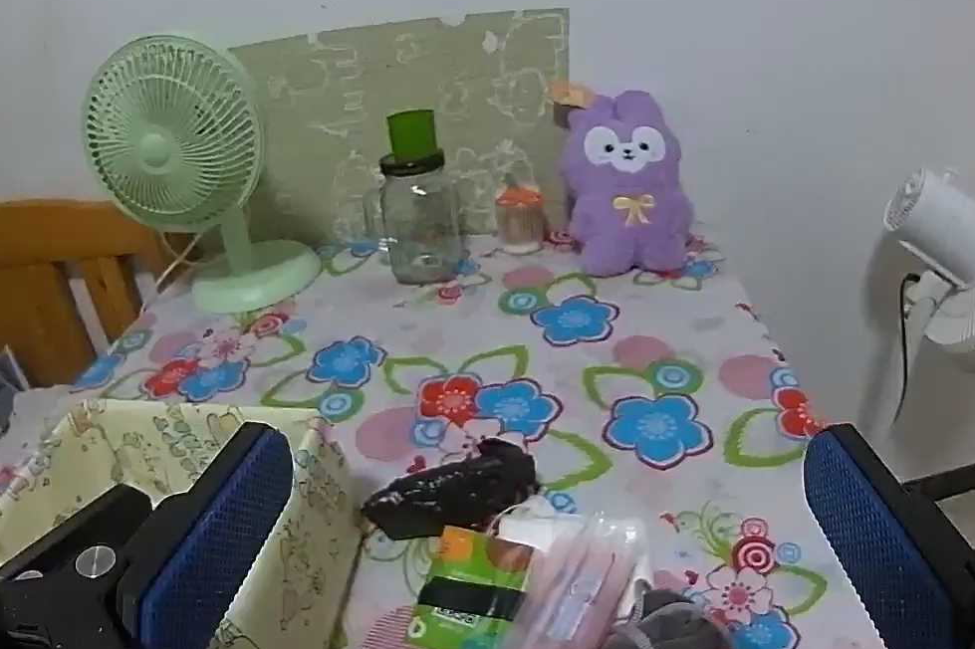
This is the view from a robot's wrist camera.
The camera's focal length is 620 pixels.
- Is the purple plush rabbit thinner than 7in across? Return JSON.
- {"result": true}
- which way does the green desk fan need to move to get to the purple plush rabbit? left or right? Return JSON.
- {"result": "right"}
